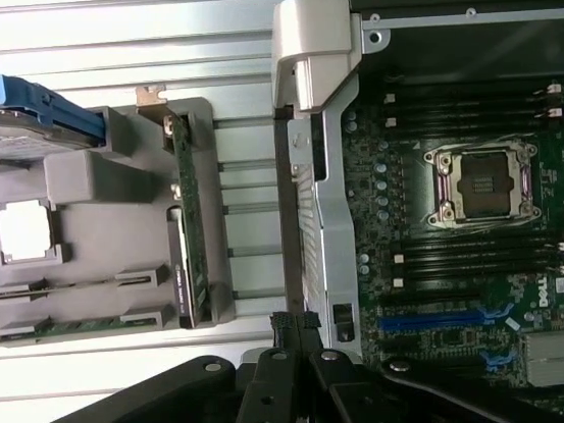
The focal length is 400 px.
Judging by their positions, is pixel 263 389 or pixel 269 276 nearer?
pixel 263 389

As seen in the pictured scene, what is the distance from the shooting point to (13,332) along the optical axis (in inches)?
13.26

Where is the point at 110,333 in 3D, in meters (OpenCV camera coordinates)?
(-0.147, 0.105, 0.342)

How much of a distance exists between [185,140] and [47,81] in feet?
0.550

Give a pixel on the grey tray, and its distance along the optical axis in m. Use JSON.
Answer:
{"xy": [103, 186], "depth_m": 0.241}

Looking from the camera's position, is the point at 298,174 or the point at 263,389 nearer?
the point at 263,389

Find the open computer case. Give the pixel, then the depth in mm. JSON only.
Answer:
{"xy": [311, 48], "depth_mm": 203}

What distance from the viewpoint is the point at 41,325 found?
0.347 meters

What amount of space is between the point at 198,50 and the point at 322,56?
8.03 inches

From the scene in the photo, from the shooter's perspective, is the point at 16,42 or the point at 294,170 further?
the point at 16,42

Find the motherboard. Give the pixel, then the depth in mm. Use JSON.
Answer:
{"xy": [459, 294], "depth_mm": 357}

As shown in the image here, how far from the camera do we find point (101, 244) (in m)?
0.358

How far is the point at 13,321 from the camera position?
358mm

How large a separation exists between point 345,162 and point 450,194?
9.6 centimetres

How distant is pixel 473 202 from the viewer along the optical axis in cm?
35.5

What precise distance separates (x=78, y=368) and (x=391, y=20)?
387 mm

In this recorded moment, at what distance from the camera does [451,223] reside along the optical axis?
35.7cm

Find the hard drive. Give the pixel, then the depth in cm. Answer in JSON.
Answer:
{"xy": [32, 109], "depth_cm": 22.1}

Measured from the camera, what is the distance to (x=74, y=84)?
1.201 ft

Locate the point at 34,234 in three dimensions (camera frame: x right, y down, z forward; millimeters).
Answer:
(-216, 21, 344)

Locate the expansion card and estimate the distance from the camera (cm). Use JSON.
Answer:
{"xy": [186, 212], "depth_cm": 29.0}

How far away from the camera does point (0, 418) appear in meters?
0.372

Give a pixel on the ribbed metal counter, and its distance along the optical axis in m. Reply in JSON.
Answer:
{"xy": [154, 17], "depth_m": 0.367}
